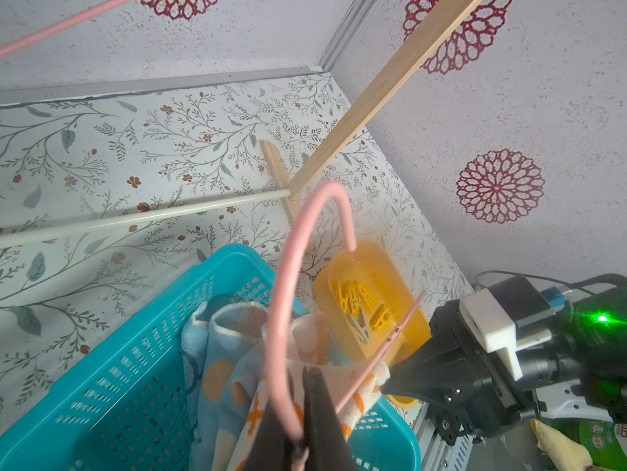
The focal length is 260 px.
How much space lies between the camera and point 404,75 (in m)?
0.29

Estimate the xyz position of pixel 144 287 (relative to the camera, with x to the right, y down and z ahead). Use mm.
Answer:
(-214, 61, 327)

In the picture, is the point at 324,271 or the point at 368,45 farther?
the point at 368,45

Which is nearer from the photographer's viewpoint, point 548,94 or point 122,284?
point 122,284

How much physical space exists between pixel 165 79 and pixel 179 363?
44.5 centimetres

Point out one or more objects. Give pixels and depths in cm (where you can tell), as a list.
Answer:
- pink hanger (287, 261)
- clothespins (358, 301): 48.1 cm

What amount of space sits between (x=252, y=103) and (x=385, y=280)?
0.42 m

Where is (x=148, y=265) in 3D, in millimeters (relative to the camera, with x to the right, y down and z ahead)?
(-215, 37, 336)

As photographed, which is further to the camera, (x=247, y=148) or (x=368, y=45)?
(x=368, y=45)

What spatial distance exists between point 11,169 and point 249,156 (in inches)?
11.95

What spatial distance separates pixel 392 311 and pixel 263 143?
0.39 meters

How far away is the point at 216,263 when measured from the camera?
0.28m

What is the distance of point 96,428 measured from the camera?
259mm

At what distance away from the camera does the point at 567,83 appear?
50.9cm

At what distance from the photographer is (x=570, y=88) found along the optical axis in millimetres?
511

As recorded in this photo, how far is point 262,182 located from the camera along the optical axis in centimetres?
47.1

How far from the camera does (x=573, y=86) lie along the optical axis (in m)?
0.51

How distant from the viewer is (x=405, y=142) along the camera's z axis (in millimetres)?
743
